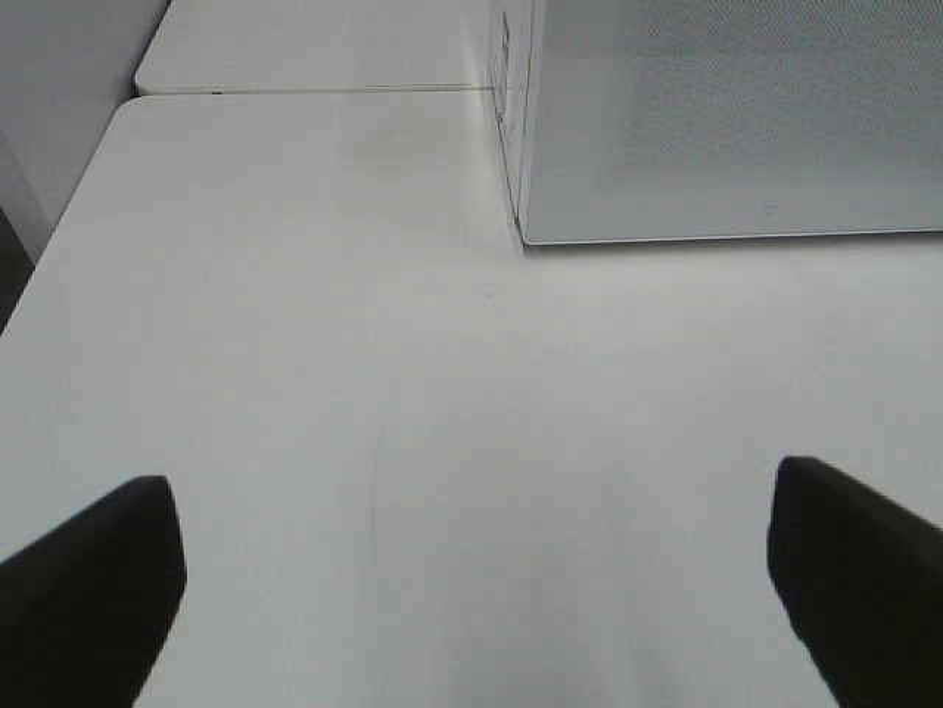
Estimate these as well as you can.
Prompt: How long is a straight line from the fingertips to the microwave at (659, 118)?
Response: Roughly 40.1 centimeters.

